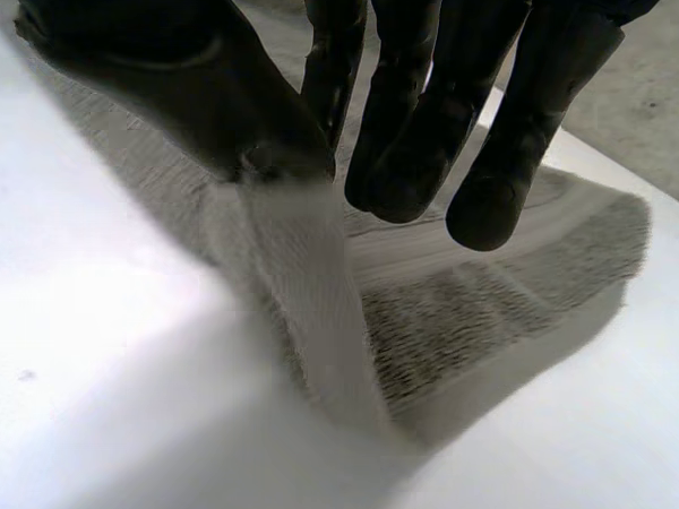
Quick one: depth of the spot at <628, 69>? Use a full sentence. Looking through the camera, the spot at <628, 69> is about 0.553 meters away.
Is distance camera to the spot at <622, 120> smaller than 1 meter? yes
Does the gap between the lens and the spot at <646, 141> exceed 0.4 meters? yes
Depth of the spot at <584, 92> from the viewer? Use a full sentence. From where the picture was taken, the spot at <584, 92> is about 0.592 meters away.
